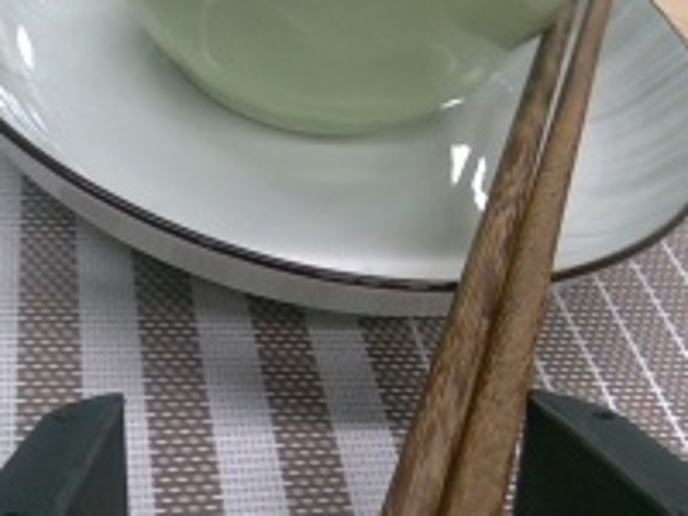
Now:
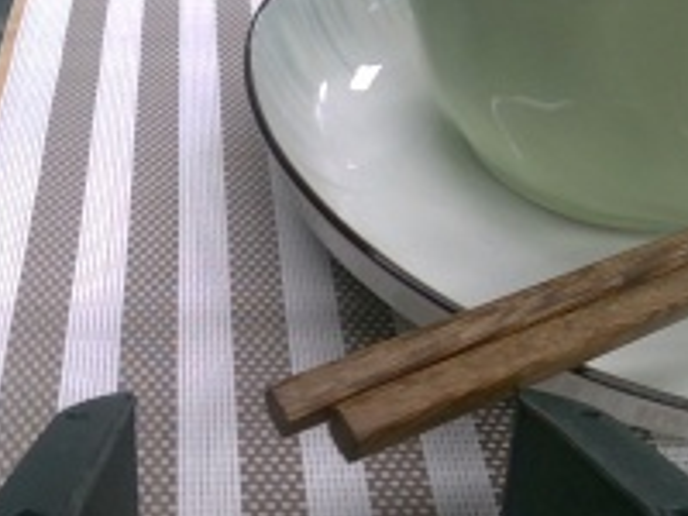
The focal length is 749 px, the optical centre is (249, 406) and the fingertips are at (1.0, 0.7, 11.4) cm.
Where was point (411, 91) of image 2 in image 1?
[99, 1]
